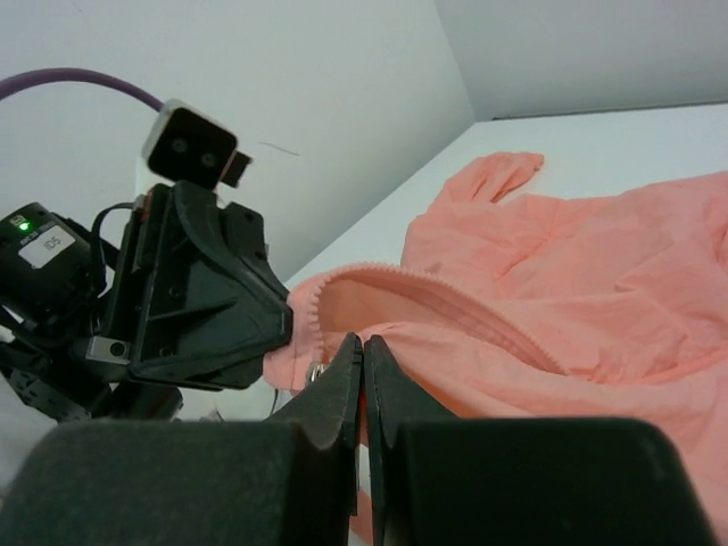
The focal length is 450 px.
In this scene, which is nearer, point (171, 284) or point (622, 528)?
point (622, 528)

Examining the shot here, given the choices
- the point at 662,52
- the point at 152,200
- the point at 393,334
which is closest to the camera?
the point at 393,334

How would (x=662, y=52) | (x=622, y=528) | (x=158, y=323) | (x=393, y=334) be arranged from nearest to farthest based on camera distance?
(x=622, y=528)
(x=393, y=334)
(x=158, y=323)
(x=662, y=52)

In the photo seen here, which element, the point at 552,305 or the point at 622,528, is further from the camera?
the point at 552,305

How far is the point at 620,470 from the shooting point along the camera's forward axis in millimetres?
32

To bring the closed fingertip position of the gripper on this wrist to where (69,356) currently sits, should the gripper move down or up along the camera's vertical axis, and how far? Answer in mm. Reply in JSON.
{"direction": "down", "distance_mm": 30}

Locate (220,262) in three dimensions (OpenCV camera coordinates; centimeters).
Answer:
(-6.5, -0.6, 19.4)

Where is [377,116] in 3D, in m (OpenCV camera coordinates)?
(0.014, -0.305, 0.856)

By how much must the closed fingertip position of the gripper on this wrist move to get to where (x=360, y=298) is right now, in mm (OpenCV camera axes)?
(-2, -15, 27)

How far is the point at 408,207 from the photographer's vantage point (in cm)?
73.5

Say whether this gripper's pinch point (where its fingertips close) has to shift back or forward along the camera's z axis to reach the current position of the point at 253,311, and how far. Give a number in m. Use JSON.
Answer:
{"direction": "forward", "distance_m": 0.032}

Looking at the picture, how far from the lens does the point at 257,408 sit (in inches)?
20.34

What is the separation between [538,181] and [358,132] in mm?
370

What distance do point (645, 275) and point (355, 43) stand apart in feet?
2.185

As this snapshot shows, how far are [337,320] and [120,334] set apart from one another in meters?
0.108

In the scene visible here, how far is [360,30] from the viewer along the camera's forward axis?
79.6 centimetres

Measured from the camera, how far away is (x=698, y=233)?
1.117 feet

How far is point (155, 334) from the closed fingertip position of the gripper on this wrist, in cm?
10.4

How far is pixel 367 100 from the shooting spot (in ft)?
2.748

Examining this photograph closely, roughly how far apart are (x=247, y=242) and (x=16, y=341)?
0.190 m

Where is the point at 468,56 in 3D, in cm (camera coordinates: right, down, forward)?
(19.8, -44.2, 89.5)

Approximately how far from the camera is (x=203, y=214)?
22.0 centimetres

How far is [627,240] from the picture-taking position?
0.389m

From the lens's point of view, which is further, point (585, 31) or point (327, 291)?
point (585, 31)

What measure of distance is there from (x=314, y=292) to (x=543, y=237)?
391 millimetres

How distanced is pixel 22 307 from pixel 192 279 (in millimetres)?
127

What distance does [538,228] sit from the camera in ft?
1.645
